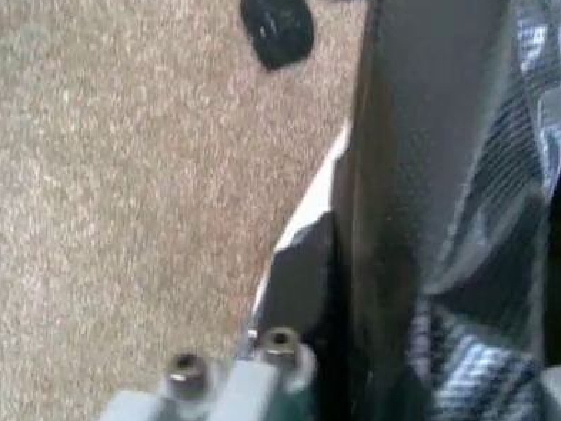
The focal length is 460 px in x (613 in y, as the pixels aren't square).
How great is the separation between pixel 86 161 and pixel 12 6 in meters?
0.090

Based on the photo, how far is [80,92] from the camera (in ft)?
1.097

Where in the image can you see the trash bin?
[454,214]

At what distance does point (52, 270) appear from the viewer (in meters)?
0.306

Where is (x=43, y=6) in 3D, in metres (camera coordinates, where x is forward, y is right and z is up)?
(0.338, -0.158, 0.103)

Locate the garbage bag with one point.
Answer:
[467, 287]

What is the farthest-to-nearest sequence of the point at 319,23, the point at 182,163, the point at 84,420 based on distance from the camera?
1. the point at 319,23
2. the point at 182,163
3. the point at 84,420

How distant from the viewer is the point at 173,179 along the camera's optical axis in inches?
13.51

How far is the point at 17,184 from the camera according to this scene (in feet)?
1.019

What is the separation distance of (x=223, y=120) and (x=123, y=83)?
7.2cm

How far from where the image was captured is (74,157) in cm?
32.5

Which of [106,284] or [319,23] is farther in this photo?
[319,23]

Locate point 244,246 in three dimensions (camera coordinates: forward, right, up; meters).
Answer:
(0.351, -0.025, -0.021)

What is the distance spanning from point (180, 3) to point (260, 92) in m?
0.077

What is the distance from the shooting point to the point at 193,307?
1.079ft

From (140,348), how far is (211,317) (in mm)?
49

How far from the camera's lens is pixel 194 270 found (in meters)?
0.335

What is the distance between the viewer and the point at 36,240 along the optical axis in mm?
307

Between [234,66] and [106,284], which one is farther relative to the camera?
[234,66]
